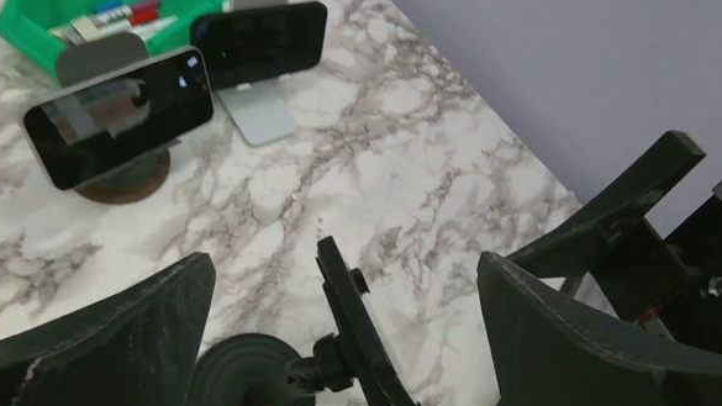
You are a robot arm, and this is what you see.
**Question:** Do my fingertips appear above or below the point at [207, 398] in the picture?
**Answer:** In the picture, the fingertips are above the point at [207, 398].

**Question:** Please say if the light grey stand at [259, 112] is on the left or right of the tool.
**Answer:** Confirmed: left.

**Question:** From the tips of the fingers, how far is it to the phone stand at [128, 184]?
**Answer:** Looks like 354 mm.

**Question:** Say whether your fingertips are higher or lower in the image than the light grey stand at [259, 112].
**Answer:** The fingertips are lower in the image.

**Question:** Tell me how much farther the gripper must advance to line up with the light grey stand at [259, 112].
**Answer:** The light grey stand at [259, 112] is 339 mm ahead.

